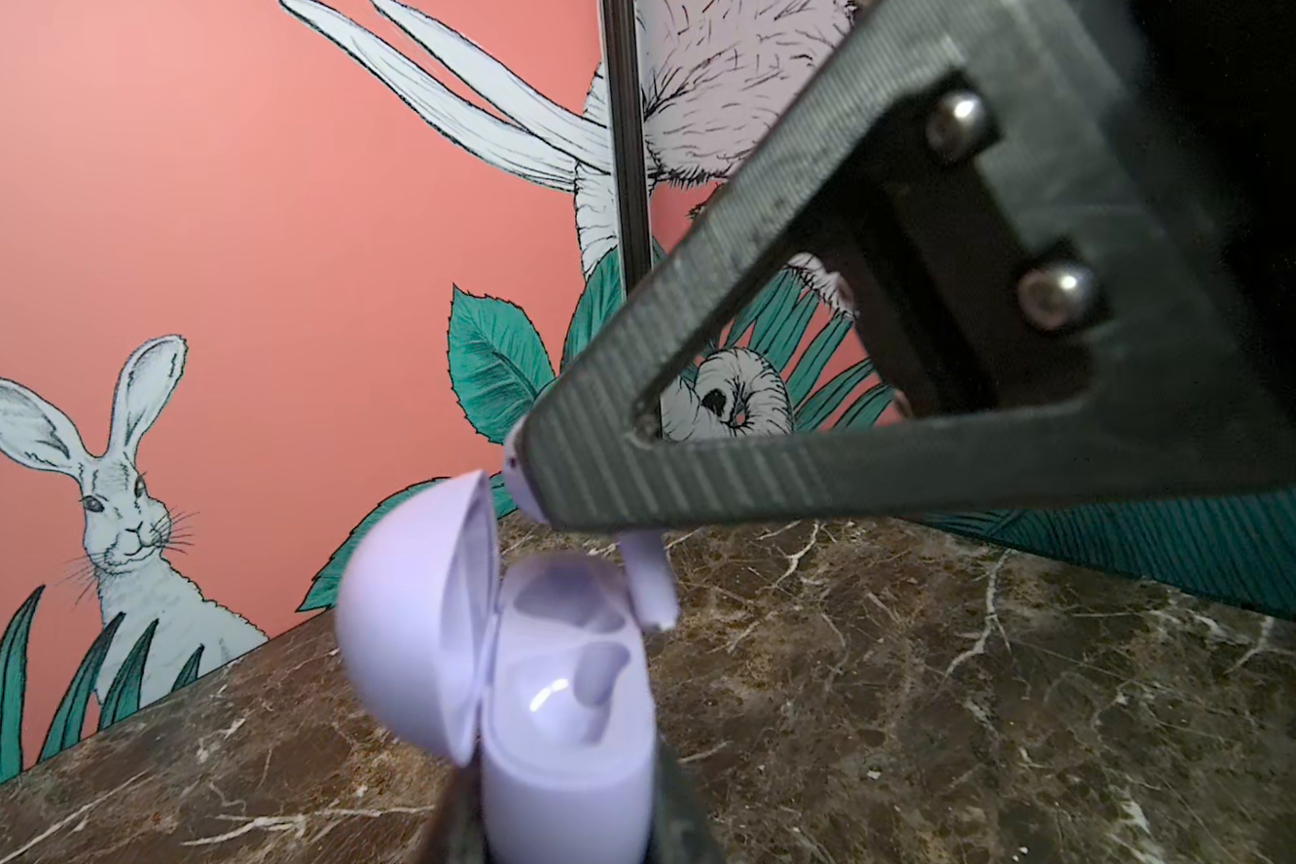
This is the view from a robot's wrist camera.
Operator: Confirm or deny: the lilac charging case @ (508, 668) is wider than 0.5 inches. True or false?
Robot: True.
Operator: Tell me the distance between the camera and the lilac charging case @ (508, 668).
Robot: 3.1 inches.
